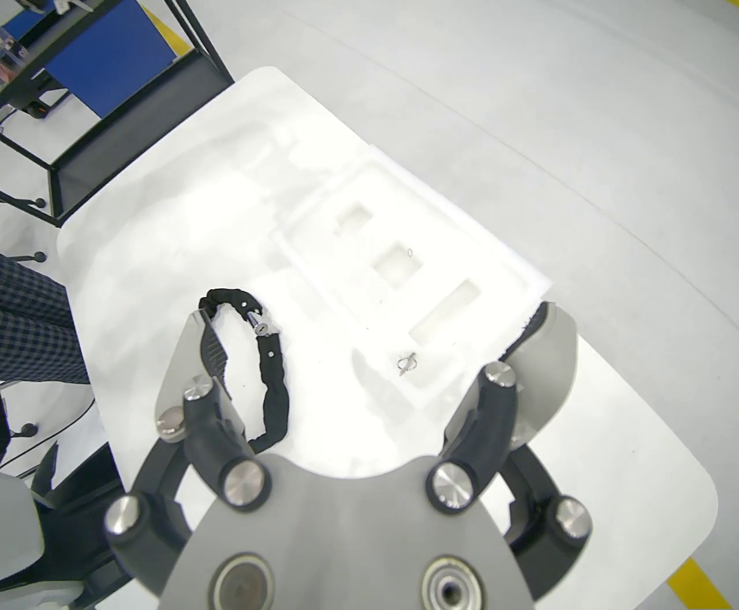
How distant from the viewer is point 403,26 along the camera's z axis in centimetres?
149.2

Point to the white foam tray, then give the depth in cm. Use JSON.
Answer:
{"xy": [508, 255], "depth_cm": 32.1}

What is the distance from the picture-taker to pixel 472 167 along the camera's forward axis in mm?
1119

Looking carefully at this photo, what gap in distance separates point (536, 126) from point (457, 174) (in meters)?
0.40

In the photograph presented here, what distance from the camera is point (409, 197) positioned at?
1.207 feet

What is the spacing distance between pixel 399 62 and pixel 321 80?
1.424ft

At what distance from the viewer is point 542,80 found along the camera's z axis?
117.3 cm

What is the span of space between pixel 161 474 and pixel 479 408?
0.288 ft

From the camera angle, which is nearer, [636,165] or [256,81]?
[256,81]

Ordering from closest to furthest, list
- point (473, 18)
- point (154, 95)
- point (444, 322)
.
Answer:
point (444, 322) < point (154, 95) < point (473, 18)

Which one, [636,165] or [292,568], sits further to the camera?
[636,165]

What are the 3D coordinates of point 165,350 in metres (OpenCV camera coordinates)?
(-0.299, 0.089, 0.408)

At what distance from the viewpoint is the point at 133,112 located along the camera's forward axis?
1.06 m

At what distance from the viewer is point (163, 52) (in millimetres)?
1633

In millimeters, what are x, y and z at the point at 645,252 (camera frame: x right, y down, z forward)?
(974, -133, 875)

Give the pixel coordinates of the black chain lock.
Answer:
(271, 381)

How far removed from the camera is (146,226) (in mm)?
492

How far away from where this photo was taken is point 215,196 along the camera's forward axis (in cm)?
48.1

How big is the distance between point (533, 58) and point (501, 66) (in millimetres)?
155

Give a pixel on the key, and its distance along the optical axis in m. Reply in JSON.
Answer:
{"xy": [405, 362], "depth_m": 0.306}
